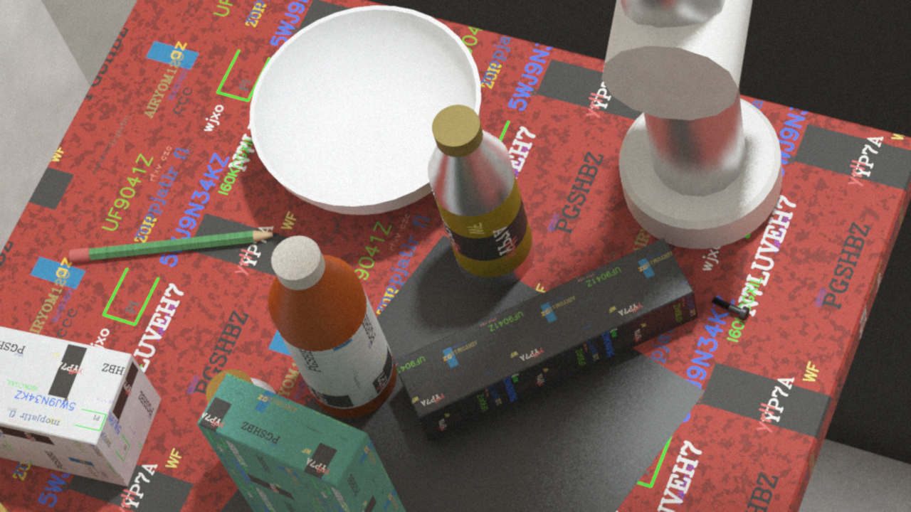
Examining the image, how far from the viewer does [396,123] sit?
62.12 inches

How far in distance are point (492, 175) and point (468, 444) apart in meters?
0.18

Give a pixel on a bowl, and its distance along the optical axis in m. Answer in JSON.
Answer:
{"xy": [360, 107], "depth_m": 1.589}

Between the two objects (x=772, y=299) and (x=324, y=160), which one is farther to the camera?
(x=324, y=160)

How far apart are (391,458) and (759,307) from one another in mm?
259

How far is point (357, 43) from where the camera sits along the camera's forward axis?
1.58 metres

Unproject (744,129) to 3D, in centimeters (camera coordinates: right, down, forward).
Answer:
(19.2, -8.4, 149.3)

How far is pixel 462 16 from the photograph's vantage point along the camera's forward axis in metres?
1.92

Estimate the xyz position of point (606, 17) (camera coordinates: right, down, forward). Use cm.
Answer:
(12.3, -19.4, 182.9)

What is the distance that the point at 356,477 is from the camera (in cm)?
128.9

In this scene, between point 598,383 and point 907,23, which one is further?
point 907,23

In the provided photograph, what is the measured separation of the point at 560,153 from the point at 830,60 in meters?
0.31

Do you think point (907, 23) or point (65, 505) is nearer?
point (65, 505)

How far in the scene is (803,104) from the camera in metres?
1.83

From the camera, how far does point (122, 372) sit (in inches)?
56.81

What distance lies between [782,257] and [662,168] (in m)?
0.10

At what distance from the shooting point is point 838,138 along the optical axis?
1.52m

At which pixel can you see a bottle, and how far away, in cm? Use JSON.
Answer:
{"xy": [330, 329], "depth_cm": 137.5}

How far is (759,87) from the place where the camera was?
1831mm
